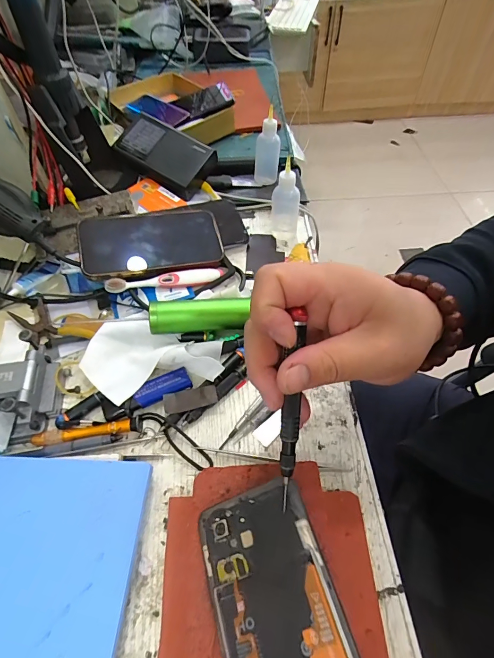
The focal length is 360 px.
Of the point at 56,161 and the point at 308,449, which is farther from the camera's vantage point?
the point at 56,161

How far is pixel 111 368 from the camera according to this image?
0.36 m

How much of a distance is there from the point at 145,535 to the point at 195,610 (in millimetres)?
74

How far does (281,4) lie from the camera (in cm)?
140.3

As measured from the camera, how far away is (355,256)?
5.619 ft

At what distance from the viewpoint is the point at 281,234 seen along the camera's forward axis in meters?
0.49

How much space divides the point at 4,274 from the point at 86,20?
761 millimetres

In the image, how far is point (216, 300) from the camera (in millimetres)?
370

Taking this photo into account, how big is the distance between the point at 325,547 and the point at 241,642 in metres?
0.07

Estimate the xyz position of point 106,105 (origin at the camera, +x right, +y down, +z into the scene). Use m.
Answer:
(-0.250, -0.397, 0.640)

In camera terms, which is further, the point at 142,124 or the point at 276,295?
the point at 142,124

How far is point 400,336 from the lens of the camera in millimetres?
208

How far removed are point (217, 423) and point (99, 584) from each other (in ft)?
0.47

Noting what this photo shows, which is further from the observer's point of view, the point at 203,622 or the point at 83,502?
the point at 83,502

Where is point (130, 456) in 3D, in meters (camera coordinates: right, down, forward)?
(-0.101, 0.110, 0.312)

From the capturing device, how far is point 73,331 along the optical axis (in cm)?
38.3

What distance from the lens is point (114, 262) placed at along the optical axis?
415 mm

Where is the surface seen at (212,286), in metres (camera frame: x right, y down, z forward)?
(-0.042, -0.051, 0.435)

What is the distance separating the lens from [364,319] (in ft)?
0.68

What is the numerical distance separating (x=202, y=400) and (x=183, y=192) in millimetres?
317

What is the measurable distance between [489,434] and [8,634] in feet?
1.26

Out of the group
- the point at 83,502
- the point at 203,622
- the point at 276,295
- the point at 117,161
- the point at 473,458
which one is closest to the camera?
the point at 276,295

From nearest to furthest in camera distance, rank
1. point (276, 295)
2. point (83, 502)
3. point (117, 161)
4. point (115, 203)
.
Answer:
point (276, 295), point (83, 502), point (115, 203), point (117, 161)
